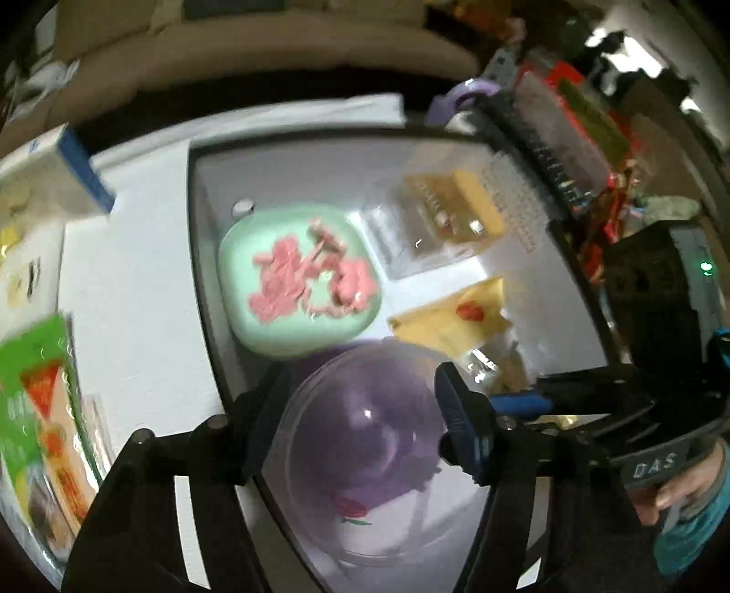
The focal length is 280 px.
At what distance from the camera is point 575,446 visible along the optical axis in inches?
2.36

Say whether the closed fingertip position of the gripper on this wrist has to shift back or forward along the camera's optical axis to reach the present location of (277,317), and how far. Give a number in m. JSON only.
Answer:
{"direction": "forward", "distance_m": 0.082}

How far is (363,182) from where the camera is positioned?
248mm

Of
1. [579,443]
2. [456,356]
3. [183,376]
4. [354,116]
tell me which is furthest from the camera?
[354,116]

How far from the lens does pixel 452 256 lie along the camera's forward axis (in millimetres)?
276

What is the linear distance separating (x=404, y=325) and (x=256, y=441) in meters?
0.191

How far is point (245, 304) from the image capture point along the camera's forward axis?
0.206 metres

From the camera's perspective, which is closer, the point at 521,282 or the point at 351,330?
the point at 351,330

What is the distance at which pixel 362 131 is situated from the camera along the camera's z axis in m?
0.194

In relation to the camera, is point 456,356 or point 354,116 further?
point 354,116

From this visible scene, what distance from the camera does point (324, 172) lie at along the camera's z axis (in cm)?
21.7

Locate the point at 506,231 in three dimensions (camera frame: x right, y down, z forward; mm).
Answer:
(154, -68, 272)

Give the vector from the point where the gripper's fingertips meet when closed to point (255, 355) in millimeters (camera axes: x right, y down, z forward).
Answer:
(-84, 13, 75)

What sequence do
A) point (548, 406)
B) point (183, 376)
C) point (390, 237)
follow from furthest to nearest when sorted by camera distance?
point (390, 237) > point (183, 376) > point (548, 406)

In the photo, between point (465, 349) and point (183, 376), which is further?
point (465, 349)

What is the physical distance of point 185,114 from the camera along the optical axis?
22.16 inches

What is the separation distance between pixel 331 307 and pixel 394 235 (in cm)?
9.3

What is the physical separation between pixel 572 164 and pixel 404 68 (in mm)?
802

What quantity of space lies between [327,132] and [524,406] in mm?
225

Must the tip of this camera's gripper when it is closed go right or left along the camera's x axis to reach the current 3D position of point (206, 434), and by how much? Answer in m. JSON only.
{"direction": "left", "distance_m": 0.045}

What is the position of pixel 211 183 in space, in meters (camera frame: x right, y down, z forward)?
(-0.111, -0.081, 0.173)

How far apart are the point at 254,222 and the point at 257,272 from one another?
0.047 m

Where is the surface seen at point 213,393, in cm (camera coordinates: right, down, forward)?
(-12.0, 7.9, 19.3)

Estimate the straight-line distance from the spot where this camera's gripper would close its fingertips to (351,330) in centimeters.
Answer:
10.1

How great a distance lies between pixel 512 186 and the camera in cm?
24.6

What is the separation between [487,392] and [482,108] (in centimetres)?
32.0

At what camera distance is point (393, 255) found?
0.892 ft
